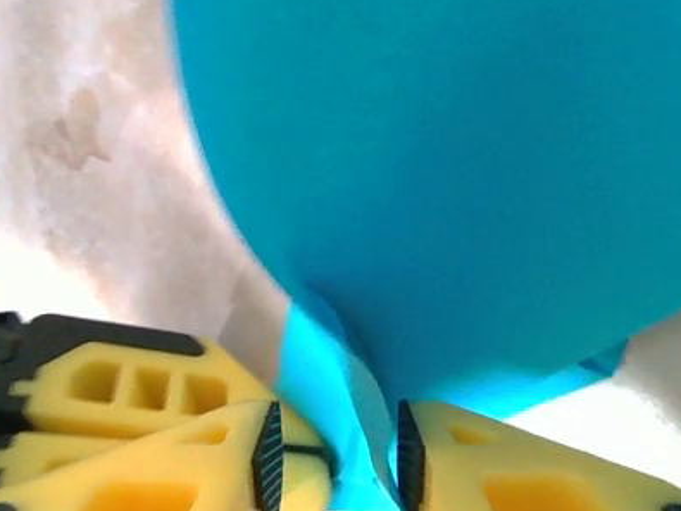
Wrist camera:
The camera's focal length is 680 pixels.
gripper has to go right for the teal paper sheet near (533, 69)? (yes/no)
Answer: yes
Please tell me how far I should go up or down in the end effector's frame to center on the teal paper sheet near (533, 69). (in mm) Spell it out.
Answer: up forty-three millimetres
Is the teal paper sheet near (533, 69) still farther away than 40 millimetres along the line the tool tip is pointing? (yes/no)
Answer: no
